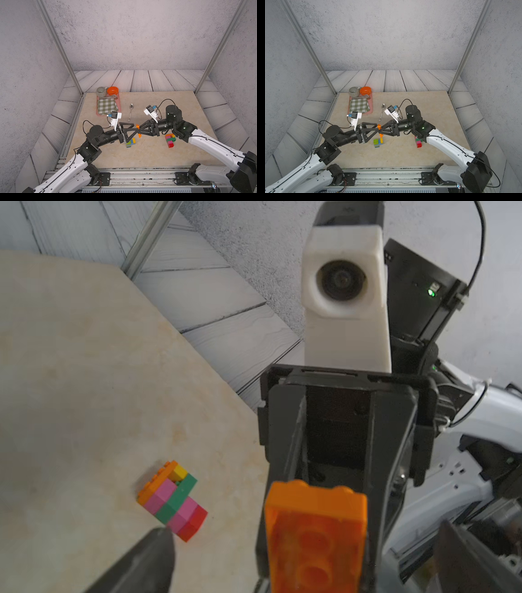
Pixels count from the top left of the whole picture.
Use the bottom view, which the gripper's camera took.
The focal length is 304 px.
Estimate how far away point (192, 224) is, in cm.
80.3
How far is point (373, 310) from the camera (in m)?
0.135
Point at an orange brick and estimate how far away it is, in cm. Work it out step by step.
Position in the image: (316, 545)
Opposite edges: (268, 549), (364, 549)
Span in pixels = 364 - 268 = 96 px
Real span ≈ 3.0 cm
Distance = focal length * real span / span in pixels = 304 * 3.0 / 96 = 9.5 cm
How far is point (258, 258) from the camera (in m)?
0.779
